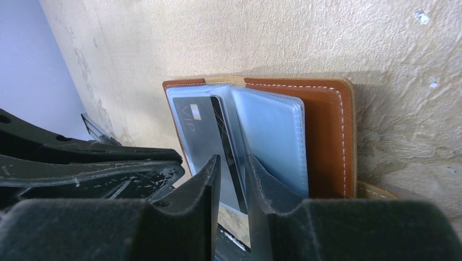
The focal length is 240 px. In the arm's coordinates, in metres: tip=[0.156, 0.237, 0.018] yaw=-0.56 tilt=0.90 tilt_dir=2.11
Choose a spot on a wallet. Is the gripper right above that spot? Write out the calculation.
Wallet: pixel (326, 94)
Spot straight below the gripper: (232, 158)
Offset right in the picture: about 0.052 m
Offset up in the picture: about 0.056 m
Picture right, in the arm's axes = (cos(yaw), sin(yaw)) = (cos(-0.56), sin(-0.56)) = (0.847, -0.531)
Picture up, in the arm's axes = (-sin(yaw), cos(yaw)) = (0.531, 0.847)
Move = offset right * picture right + offset up * picture up = 0.052 * (0.847, -0.531) + 0.056 * (0.531, 0.847) = (0.074, 0.020) m
Goal = tip + move = (0.156, 0.237) + (0.074, 0.020) = (0.230, 0.257) m
Length of the move = sqrt(0.074^2 + 0.020^2) = 0.077 m
Lined up (within 0.02 m)? 0.077 >= 0.02, so no
